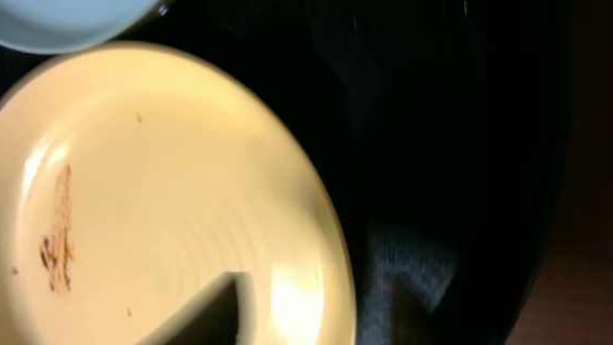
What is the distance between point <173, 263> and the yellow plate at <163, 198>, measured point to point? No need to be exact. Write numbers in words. Three centimetres.
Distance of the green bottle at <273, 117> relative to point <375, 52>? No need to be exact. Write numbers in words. No green bottle visible.
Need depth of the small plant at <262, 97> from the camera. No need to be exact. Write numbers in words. Not in the image.
